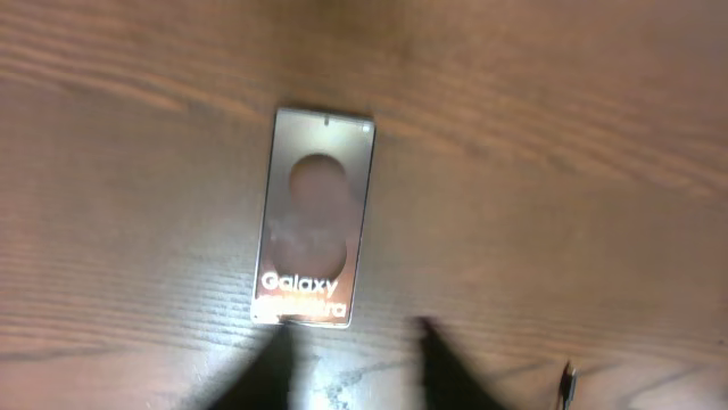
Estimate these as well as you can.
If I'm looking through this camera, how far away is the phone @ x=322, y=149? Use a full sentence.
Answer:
From where the picture was taken, the phone @ x=322, y=149 is about 27.7 centimeters away.
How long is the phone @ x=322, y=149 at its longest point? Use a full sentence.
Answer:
Based on the photo, the length of the phone @ x=322, y=149 is estimated at 16.0 centimeters.
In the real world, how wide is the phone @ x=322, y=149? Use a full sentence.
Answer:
To fit around the phone @ x=322, y=149, the fingers should spread 7.6 centimeters.
